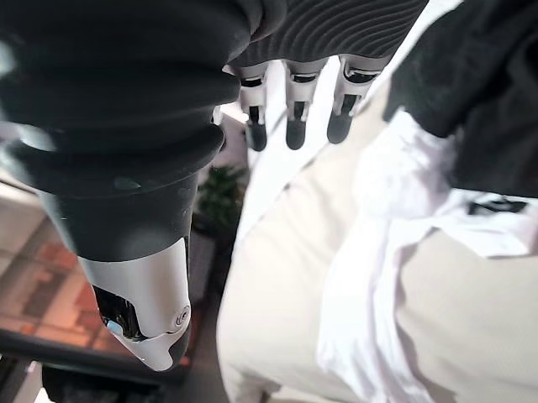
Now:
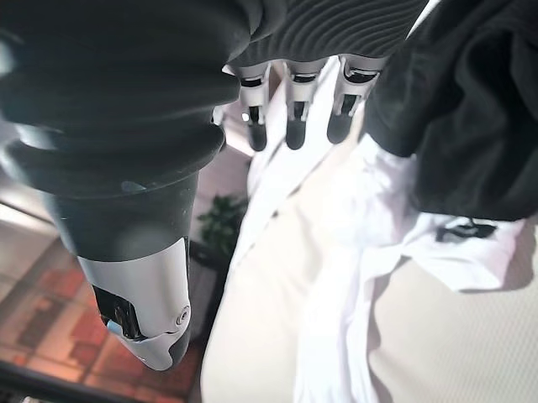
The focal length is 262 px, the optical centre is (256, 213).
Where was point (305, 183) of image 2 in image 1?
[321, 156]
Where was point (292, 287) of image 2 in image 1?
[314, 255]
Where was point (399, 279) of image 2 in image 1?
[427, 247]
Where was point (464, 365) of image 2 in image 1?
[485, 318]
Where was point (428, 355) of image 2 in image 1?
[452, 311]
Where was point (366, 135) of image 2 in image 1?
[402, 115]
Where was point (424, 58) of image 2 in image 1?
[477, 45]
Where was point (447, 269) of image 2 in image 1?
[478, 239]
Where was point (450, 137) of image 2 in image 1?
[493, 121]
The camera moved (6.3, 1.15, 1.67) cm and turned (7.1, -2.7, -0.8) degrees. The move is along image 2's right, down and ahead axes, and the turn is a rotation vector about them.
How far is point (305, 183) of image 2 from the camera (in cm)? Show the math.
In image 1: (321, 156)
Lens distortion: small
Without the rotation = (321, 156) rotated by (-7.1, 2.7, 0.8) degrees = (333, 190)
Parallax in x = 333 − 305 = 28 px
Pixels from centre = 333 − 256 = 77 px
Depth = (focal length × move right − pixels from centre × move ahead) / parallax = (262 × 6.3 − 77 × 1.67) / 28 = (1650.6 − 128.59) / 28 = 1522.01 / 28 = 54.4 cm
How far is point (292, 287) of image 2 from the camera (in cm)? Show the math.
In image 1: (314, 255)
Lens distortion: small
Without the rotation = (314, 255) rotated by (-7.1, 2.7, 0.8) degrees = (328, 291)
Parallax in x = 328 − 292 = 36 px
Pixels from centre = 328 − 256 = 72 px
Depth = (focal length × move right − pixels from centre × move ahead) / parallax = (262 × 6.3 − 72 × 1.67) / 36 = (1650.6 − 120.24) / 36 = 1530.36 / 36 = 42.5 cm
